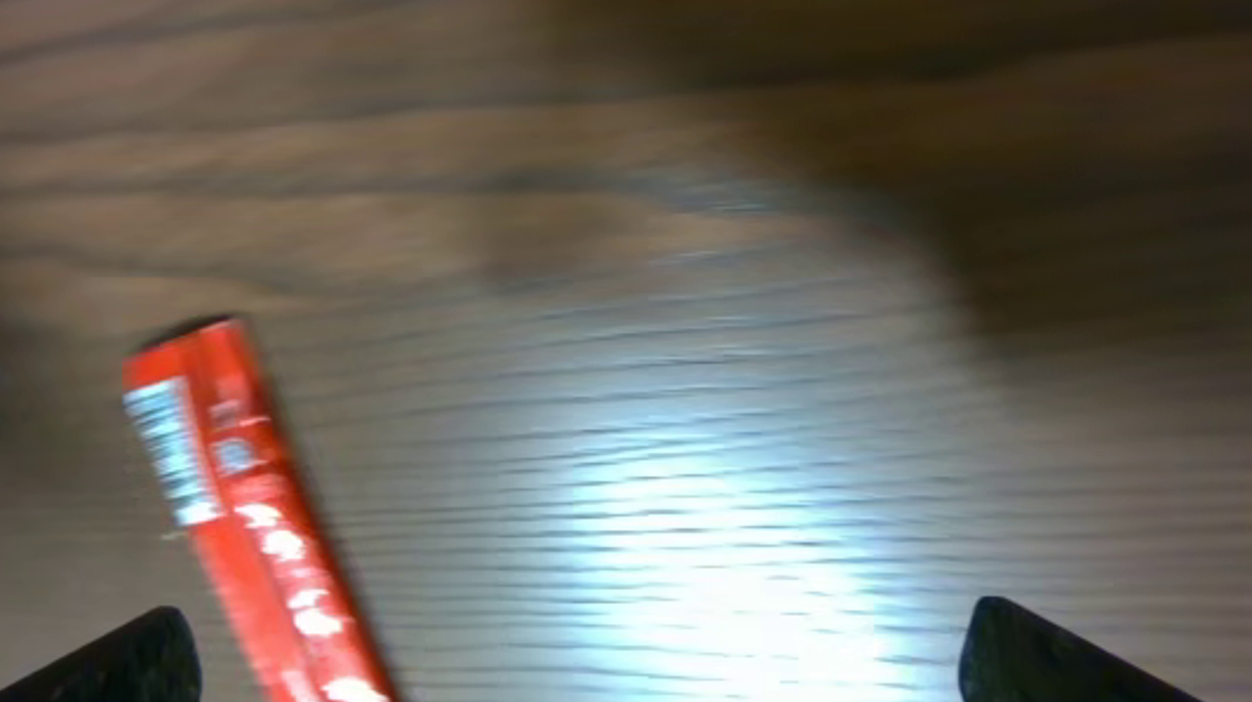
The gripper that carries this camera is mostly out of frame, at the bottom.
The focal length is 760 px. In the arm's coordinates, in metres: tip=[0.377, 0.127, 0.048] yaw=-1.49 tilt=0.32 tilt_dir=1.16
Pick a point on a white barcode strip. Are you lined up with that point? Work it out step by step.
White barcode strip: pixel (153, 402)
Going straight down, the gripper lands at: (652, 493)
Offset right in the image ≈ -0.113 m
Offset up in the image ≈ 0.010 m
Image right, in the arm's axes = (cos(yaw), sin(yaw)) = (cos(-1.49), sin(-1.49)) = (0.081, -0.997)
Image up, in the arm's axes = (-sin(yaw), cos(yaw)) = (0.997, 0.081)
Move = offset right × image right + offset up × image up = -0.113 × (0.081, -0.997) + 0.010 × (0.997, 0.081) = (0.001, 0.113) m
Target = tip + move = (0.377, 0.127) + (0.001, 0.113) = (0.378, 0.240) m
Distance to move = √(0.001² + 0.113²) = 0.113 m
Lined up (within 0.02 m)? 0.113 ≥ 0.02, so no
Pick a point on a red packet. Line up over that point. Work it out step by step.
Red packet: pixel (200, 407)
Going straight down, the gripper lands at: (652, 493)
Offset right in the image ≈ -0.101 m
Offset up in the image ≈ 0.010 m
Image right, in the arm's axes = (cos(yaw), sin(yaw)) = (cos(-1.49), sin(-1.49)) = (0.081, -0.997)
Image up, in the arm's axes = (-sin(yaw), cos(yaw)) = (0.997, 0.081)
Move = offset right × image right + offset up × image up = -0.101 × (0.081, -0.997) + 0.010 × (0.997, 0.081) = (0.002, 0.102) m
Target = tip + move = (0.377, 0.127) + (0.002, 0.102) = (0.379, 0.229) m
Distance to move = √(0.002² + 0.102²) = 0.102 m
Lined up before moving (within 0.02 m)? 0.102 ≥ 0.02, so no
